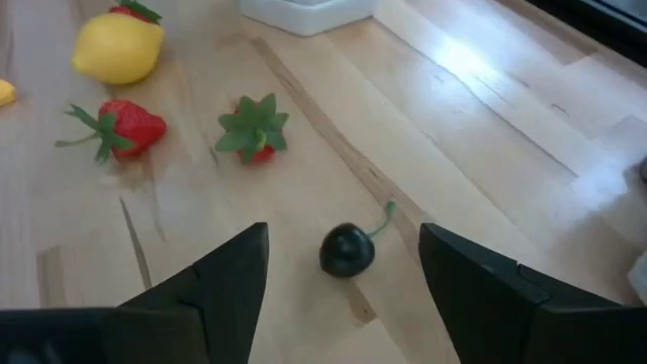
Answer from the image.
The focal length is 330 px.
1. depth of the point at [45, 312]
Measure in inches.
1.3 in
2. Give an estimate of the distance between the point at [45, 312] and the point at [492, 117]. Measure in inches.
9.3 in
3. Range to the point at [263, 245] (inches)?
3.6 in
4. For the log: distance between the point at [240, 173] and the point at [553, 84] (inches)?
9.0 in
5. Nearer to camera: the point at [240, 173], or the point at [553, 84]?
The point at [240, 173]
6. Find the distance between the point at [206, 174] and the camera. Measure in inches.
7.6 in
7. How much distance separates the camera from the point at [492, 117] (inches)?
8.5 in
